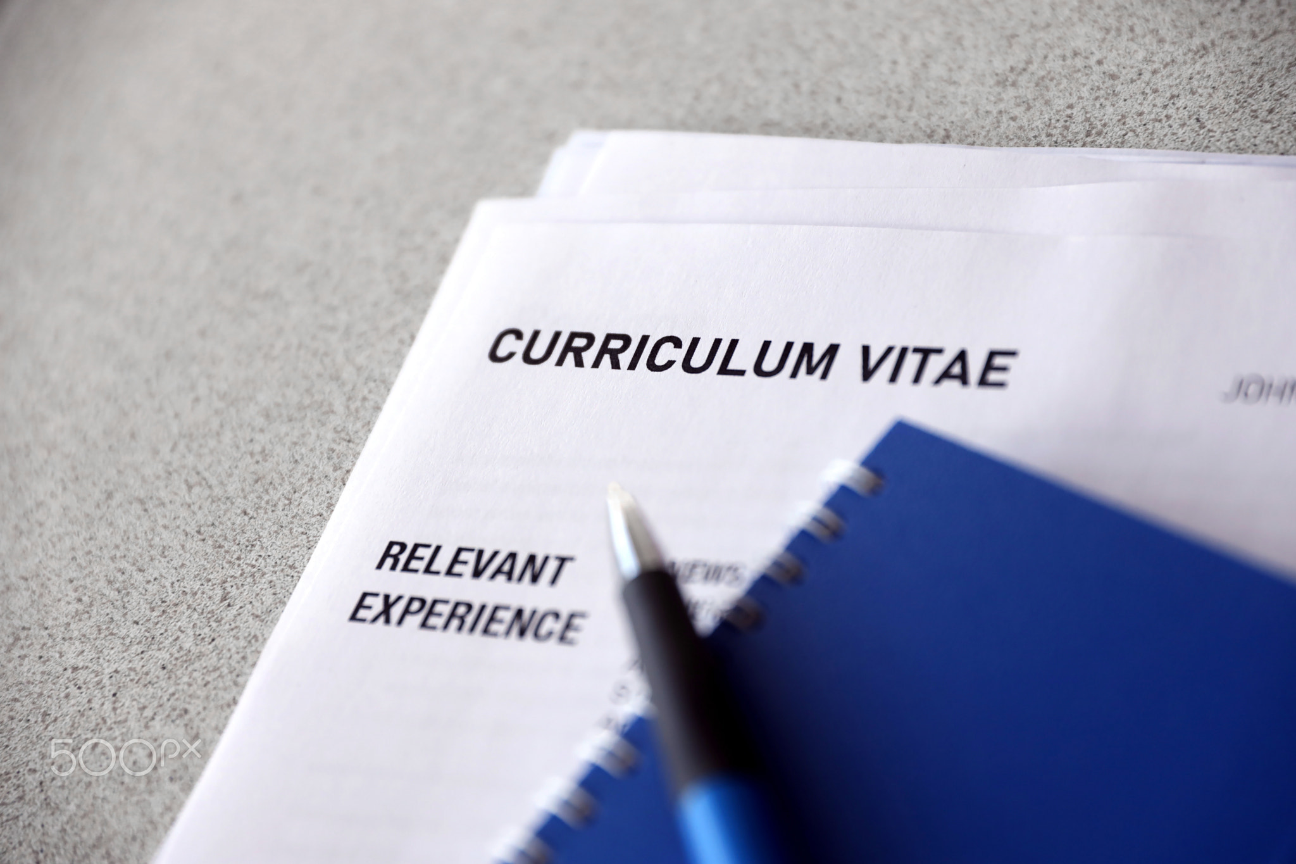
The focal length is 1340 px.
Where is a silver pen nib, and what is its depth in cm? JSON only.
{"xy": [631, 535], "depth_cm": 19.2}
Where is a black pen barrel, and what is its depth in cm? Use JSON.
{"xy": [685, 687], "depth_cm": 17.6}
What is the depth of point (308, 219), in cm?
28.7
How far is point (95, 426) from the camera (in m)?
0.266
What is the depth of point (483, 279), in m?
0.248
